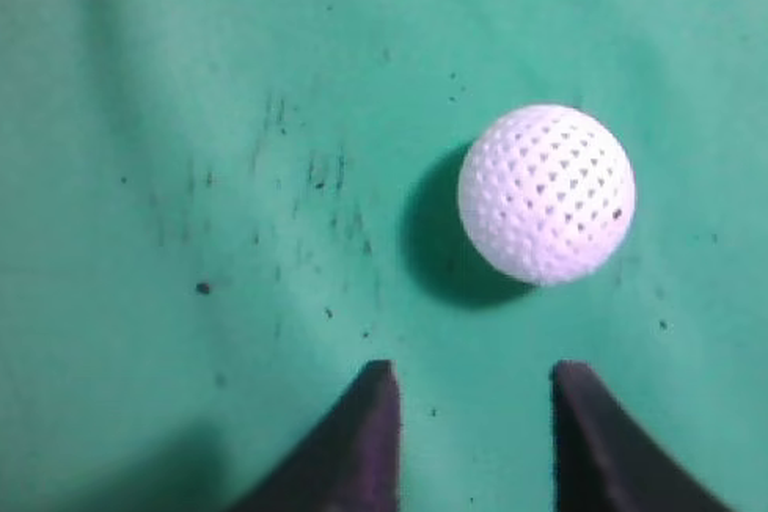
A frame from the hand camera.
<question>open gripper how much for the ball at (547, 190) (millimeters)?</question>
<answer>around 39 mm</answer>
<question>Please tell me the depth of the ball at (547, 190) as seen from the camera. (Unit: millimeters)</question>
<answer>around 162 mm</answer>
